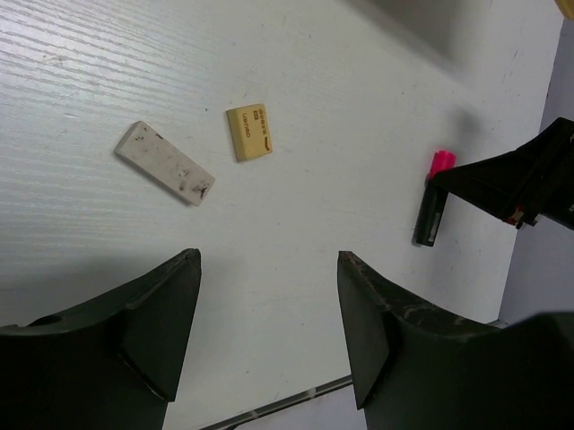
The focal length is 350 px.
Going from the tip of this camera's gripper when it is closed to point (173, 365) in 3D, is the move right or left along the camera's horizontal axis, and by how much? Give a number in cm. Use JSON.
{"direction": "left", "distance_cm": 2.9}

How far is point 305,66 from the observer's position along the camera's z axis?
254 millimetres

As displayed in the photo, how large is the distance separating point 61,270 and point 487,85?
497mm

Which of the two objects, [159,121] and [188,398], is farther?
[188,398]

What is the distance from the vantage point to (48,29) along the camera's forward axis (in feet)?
0.519

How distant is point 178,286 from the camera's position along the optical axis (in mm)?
119

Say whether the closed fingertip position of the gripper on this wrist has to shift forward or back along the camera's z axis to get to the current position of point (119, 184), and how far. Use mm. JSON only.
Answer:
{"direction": "forward", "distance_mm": 39}

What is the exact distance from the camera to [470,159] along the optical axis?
1.462 feet

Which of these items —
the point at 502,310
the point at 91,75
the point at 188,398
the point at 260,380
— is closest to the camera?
the point at 91,75

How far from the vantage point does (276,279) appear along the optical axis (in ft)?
0.895

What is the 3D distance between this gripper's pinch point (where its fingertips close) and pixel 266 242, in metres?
0.111

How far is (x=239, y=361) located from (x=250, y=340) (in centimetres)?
1.7

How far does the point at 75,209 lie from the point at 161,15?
0.368ft

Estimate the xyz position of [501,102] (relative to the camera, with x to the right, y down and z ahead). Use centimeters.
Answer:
(30.4, -15.9, 47.8)

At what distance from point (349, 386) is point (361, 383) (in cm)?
28.7

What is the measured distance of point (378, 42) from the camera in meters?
0.298

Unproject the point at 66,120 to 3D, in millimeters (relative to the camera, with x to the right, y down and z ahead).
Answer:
(-103, -47, 169)

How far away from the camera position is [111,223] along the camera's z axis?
0.190 metres

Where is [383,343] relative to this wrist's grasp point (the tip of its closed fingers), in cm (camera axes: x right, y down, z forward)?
(2.9, 1.2, -6.9)

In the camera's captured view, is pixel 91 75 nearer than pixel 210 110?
Yes

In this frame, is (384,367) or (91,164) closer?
(384,367)

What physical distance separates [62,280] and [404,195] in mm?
309

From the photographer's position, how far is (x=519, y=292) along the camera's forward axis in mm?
630

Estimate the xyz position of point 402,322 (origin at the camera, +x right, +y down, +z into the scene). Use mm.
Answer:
(25, 22, 73)

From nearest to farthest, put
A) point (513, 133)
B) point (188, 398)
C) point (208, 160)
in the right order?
point (208, 160)
point (188, 398)
point (513, 133)

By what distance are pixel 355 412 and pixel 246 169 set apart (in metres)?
0.296

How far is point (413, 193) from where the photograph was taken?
0.375 metres
